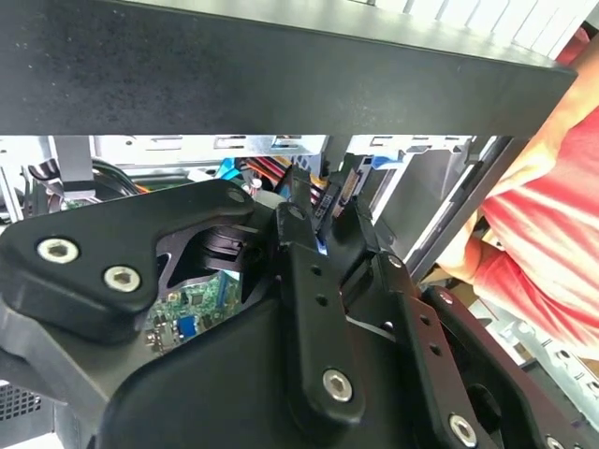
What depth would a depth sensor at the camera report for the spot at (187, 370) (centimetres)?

6.5 cm

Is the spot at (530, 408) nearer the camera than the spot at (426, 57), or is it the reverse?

the spot at (530, 408)

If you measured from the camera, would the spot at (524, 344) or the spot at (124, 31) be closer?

the spot at (124, 31)

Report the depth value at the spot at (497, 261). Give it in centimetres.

77.6 cm

